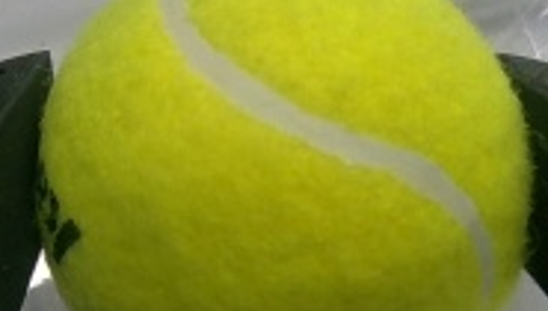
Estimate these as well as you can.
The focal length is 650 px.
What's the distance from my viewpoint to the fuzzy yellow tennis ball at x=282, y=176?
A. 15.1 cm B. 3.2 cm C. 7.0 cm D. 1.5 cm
C.
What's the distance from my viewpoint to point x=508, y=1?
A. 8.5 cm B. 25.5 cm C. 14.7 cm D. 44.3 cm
C.
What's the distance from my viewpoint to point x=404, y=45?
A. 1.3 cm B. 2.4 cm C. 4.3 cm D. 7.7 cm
D.
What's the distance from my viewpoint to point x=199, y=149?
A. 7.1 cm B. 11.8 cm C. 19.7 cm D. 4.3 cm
A.
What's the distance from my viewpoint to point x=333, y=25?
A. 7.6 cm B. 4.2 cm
A.
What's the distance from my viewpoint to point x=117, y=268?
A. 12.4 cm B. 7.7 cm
B.
